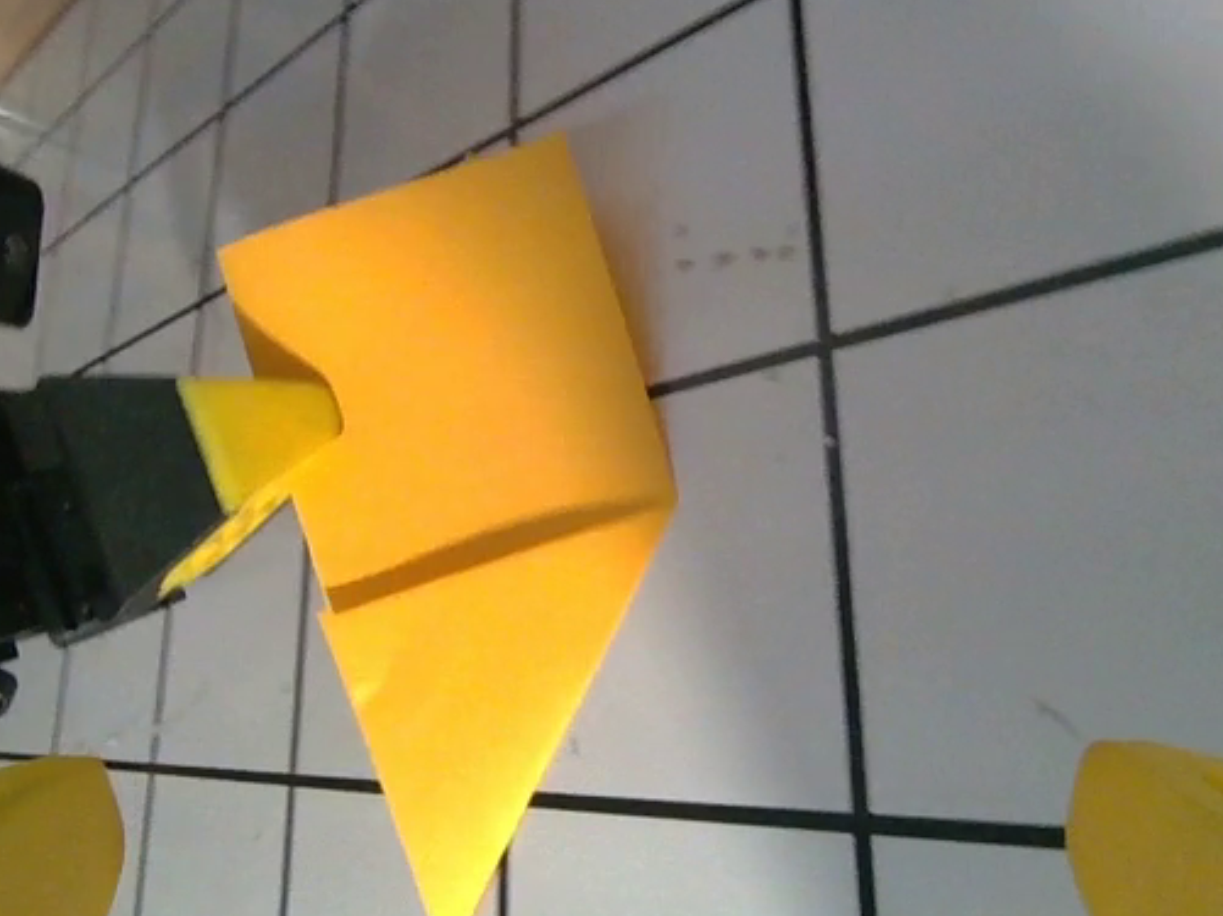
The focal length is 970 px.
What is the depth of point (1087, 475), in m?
0.17
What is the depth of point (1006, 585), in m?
0.18
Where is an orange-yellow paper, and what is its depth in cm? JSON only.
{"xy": [487, 506], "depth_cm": 24.0}
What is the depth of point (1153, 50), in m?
0.18
